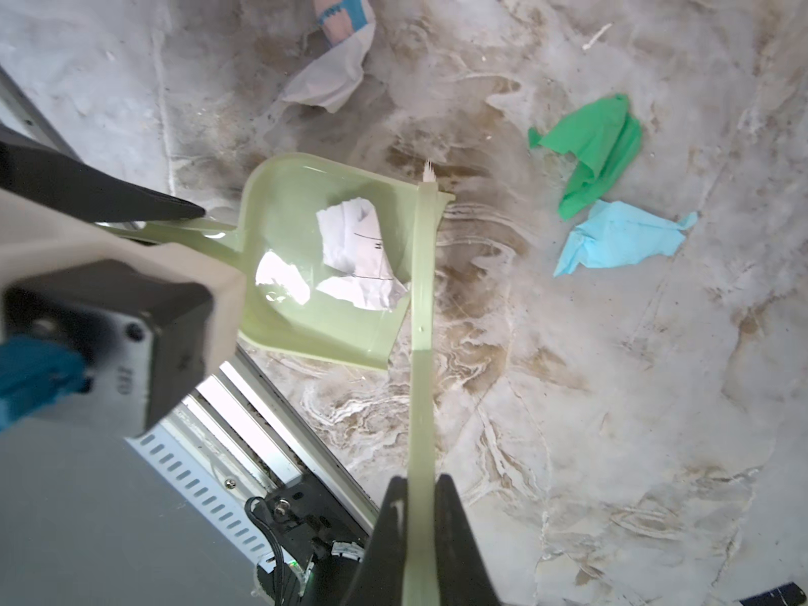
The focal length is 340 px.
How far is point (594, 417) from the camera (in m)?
0.275
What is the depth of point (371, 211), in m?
0.197
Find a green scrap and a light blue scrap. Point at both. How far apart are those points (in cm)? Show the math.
Green scrap: at (598, 133), depth ≈ 19.3 cm
Light blue scrap: at (622, 234), depth ≈ 20.8 cm
Gap in the image plane ≈ 5.6 cm
Depth gap = 20.8 − 19.3 = 1.5 cm
Straight-line distance = √(gap in the image plane² + depth gap²) = √(5.6² + 1.5²) = 5.8 cm
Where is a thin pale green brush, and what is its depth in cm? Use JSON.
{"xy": [423, 552], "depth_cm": 6.8}
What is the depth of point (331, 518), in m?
0.309
